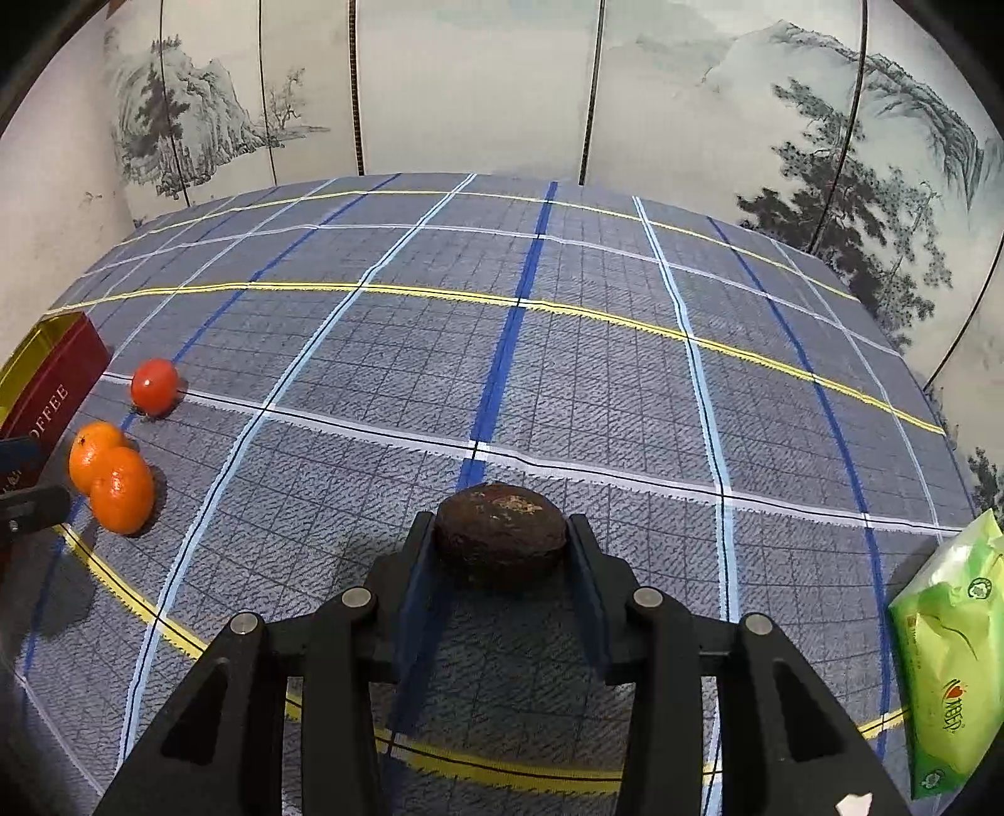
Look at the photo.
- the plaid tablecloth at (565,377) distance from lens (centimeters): 17.9
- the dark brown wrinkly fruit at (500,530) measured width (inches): 1.4
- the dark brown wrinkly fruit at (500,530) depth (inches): 4.0
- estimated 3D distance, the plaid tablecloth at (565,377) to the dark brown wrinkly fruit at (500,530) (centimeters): 9.8
